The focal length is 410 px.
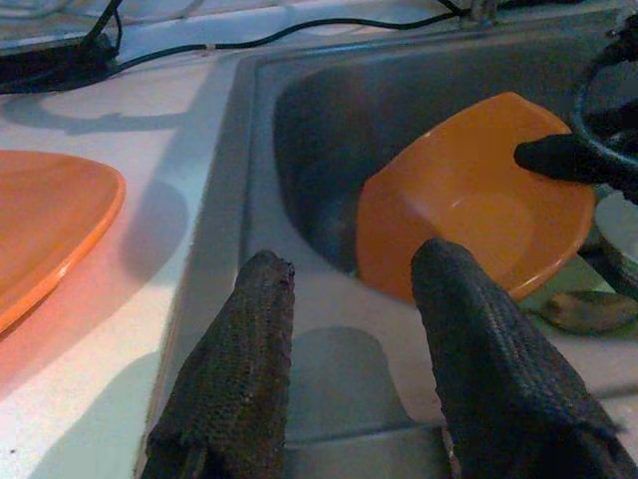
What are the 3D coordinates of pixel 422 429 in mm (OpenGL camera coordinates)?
(24, -44, -93)

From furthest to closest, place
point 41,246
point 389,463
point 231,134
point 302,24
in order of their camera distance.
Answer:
point 302,24
point 231,134
point 41,246
point 389,463

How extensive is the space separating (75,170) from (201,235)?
3.33 inches

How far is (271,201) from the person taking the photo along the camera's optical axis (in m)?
0.188

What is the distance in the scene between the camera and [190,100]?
1.053 feet

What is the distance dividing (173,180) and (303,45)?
28.8 cm

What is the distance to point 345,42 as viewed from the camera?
0.428 meters

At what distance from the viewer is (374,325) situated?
11.8cm

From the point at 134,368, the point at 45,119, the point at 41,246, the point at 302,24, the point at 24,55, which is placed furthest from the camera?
the point at 302,24

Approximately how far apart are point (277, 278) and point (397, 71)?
14.34 inches

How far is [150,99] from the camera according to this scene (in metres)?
0.333

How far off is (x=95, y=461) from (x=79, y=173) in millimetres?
145

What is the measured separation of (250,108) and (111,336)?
0.206 meters

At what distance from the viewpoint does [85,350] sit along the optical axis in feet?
0.416

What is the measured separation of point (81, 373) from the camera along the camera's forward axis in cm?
12.0

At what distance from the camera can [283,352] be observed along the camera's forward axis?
0.073 meters

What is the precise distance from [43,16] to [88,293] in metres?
0.405

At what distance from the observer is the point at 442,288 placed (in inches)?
3.27

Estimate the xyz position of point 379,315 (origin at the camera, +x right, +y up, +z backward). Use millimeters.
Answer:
(17, -22, -120)

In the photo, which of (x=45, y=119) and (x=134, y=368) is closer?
(x=134, y=368)

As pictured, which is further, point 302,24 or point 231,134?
point 302,24

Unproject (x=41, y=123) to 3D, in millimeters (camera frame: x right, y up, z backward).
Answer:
(-220, 93, -310)

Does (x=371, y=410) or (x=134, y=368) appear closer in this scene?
(x=371, y=410)
